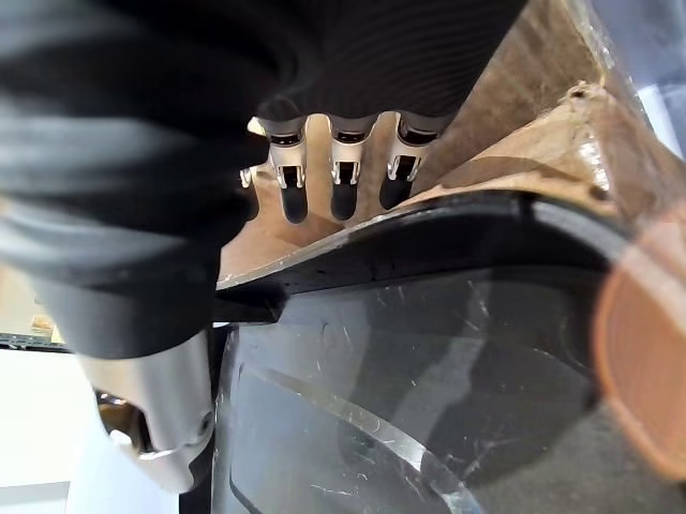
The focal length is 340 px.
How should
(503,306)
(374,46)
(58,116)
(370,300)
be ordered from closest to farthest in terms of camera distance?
(58,116), (374,46), (503,306), (370,300)

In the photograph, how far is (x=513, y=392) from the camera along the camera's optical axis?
82 millimetres

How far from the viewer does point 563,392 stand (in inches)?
2.93

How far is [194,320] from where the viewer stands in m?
0.065

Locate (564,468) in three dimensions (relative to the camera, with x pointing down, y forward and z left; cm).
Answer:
(4.1, 7.2, -5.0)

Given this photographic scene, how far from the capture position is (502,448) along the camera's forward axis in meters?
0.082

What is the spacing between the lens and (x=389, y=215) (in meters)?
0.084

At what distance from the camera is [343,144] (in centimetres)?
12.9

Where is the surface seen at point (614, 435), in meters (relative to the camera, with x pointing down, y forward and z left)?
(0.032, 0.067, -0.057)

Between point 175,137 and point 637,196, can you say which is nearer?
point 175,137

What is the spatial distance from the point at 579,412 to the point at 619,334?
18 millimetres

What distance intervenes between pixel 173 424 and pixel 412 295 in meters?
0.079

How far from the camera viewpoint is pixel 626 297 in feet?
0.223

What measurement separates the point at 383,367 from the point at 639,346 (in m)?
0.071

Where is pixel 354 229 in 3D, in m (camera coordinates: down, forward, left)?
(-0.013, 0.096, -0.008)

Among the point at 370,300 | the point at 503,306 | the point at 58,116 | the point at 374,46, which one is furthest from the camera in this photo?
the point at 370,300

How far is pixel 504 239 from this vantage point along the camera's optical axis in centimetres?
7.8

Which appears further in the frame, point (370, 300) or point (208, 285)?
point (370, 300)

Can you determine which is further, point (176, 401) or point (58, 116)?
point (176, 401)

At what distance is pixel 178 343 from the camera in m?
0.064

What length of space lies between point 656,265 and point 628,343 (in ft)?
0.053

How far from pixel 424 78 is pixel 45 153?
73 mm

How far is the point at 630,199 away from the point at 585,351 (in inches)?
1.37
